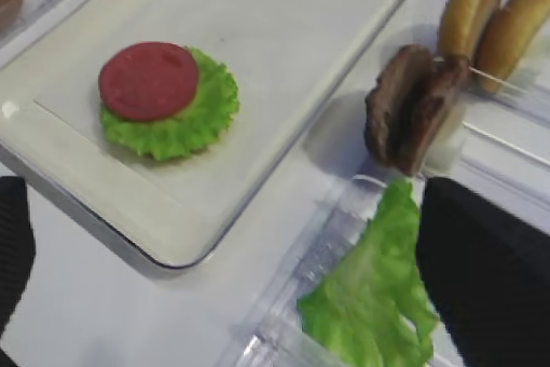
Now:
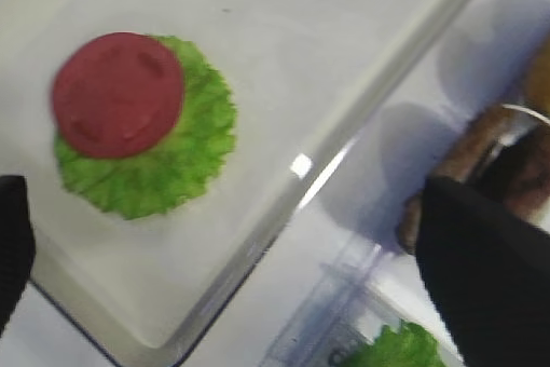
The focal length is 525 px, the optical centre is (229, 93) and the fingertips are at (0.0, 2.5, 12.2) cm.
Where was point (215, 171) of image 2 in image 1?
[226, 125]
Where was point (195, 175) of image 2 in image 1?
[211, 129]
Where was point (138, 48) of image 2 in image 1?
[164, 49]
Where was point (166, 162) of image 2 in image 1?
[187, 123]
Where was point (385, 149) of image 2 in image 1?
[353, 120]
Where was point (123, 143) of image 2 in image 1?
[155, 107]
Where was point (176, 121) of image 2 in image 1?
[194, 95]
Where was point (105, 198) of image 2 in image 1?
[140, 147]
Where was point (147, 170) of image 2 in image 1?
[173, 129]
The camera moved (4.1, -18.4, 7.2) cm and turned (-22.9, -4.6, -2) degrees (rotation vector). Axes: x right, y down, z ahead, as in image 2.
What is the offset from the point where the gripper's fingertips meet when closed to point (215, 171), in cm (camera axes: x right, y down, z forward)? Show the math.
Same point in image 1: (226, 125)
Lens distortion: small
Corrected for the turn = (226, 125) rotated by (22.9, 4.6, 2) degrees = (273, -92)
Shift in y = -92 - 171 = -263 px
Pixels from centre = -92 - 93 = -185 px
Depth = (focal length * move down - pixels from centre * move ahead) / shift = (525 * (-18.4) - (-185) * 7.2) / (-263) = (-9660 - (-1332)) / (-263) = -8328 / (-263) = 31.7 cm
Right of the camera = (x - centre x) * depth / focal length = (215 - 229) * 31.7 / 525 = -0.8 cm
Down from the camera = (y - centre y) * depth / focal length = (171 - 93) * 31.7 / 525 = 4.7 cm
From the fingertips = (right, down, depth) - fingertips = (-0.8, 4.7, 31.7) - (0.0, 2.5, 12.2) = (-0.8, 2.2, 19.5) cm
Would closing now pinch that exact spot? no
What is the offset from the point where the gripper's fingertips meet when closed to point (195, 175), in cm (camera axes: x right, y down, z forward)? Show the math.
Same point in image 1: (211, 129)
Lens distortion: small
Corrected for the turn = (211, 129) rotated by (22.9, 4.6, 2) degrees = (256, -88)
Shift in y = -88 - 175 = -263 px
Pixels from centre = -88 - 93 = -181 px
Depth = (focal length * move down - pixels from centre * move ahead) / shift = (525 * (-18.4) - (-181) * 7.2) / (-263) = (-9660 - (-1303.2)) / (-263) = -8356.8 / (-263) = 31.8 cm
Right of the camera = (x - centre x) * depth / focal length = (195 - 229) * 31.8 / 525 = -2.1 cm
Down from the camera = (y - centre y) * depth / focal length = (175 - 93) * 31.8 / 525 = 5.0 cm
From the fingertips = (right, down, depth) - fingertips = (-2.1, 5.0, 31.8) - (0.0, 2.5, 12.2) = (-2.1, 2.5, 19.6) cm
Would closing now pinch that exact spot? no
